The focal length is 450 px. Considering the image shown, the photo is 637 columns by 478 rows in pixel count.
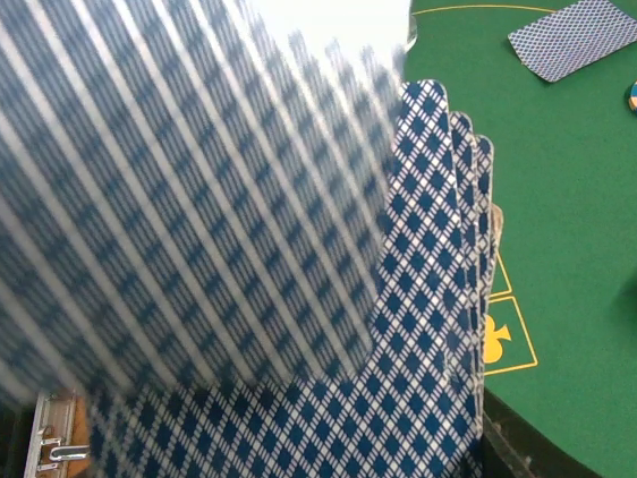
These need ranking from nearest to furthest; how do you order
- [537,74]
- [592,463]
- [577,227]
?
1. [592,463]
2. [577,227]
3. [537,74]

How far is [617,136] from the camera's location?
0.298 meters

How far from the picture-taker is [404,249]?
0.066 m

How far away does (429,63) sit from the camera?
1.218 ft

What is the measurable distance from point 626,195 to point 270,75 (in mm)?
311

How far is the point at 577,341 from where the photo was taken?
25.2 cm

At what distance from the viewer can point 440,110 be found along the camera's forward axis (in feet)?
0.227

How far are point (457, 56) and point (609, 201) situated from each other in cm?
17.1

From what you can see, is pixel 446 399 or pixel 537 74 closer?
pixel 446 399

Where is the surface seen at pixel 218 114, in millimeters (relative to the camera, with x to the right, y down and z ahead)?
(-10, -12, 44)

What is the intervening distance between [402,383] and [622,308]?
255 millimetres

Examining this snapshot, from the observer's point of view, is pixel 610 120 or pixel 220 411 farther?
pixel 610 120

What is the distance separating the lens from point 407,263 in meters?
0.065

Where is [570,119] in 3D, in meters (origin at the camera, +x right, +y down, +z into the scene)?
(0.182, -0.086, 0.313)

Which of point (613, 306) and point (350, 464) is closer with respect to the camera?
point (350, 464)

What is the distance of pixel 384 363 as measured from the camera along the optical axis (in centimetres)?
6.0

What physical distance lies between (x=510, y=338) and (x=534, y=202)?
9.5 centimetres

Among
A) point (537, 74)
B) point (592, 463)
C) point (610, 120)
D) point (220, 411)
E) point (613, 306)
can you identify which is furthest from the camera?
point (537, 74)

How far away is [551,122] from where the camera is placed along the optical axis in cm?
31.6

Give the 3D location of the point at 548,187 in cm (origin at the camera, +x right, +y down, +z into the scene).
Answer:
(15.6, -3.5, 29.7)

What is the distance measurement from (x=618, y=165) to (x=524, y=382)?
0.522ft

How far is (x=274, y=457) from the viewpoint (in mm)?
61

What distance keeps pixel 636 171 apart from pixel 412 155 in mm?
292
